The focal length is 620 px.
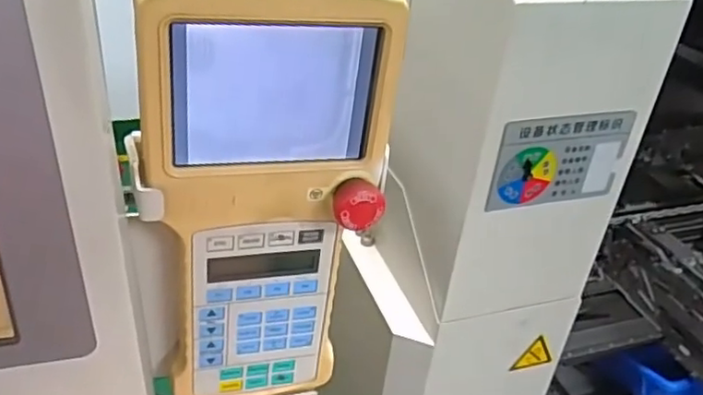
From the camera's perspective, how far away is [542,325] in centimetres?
76.7

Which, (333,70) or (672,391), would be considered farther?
(672,391)

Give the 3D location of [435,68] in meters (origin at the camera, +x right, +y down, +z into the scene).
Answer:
(0.089, -0.137, 0.655)

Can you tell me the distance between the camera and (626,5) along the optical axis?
54.5 cm

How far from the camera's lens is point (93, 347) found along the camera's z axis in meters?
0.33

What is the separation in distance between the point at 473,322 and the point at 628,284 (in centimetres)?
54.3

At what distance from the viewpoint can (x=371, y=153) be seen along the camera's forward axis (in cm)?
34.9

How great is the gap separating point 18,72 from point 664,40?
55.6cm

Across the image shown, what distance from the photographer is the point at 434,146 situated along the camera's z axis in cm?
66.7

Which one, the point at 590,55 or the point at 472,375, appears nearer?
the point at 590,55

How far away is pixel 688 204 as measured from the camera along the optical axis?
1234 mm

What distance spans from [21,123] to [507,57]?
0.40 m

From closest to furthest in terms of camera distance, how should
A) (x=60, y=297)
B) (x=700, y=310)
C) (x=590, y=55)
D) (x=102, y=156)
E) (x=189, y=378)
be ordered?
(x=102, y=156) < (x=60, y=297) < (x=189, y=378) < (x=590, y=55) < (x=700, y=310)

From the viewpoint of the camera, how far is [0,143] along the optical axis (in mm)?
260

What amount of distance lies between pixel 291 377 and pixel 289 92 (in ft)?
0.71

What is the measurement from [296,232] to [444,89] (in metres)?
0.32

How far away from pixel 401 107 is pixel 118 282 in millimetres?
471

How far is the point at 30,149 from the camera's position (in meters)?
0.26

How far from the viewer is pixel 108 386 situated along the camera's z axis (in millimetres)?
346

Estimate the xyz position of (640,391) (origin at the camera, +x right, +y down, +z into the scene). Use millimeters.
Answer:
(505, 339, 1115)

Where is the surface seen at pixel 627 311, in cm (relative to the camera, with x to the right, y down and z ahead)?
(48.3, 19.8, 110.9)

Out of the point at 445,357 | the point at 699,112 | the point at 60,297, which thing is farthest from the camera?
the point at 699,112

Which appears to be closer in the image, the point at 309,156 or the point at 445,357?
the point at 309,156
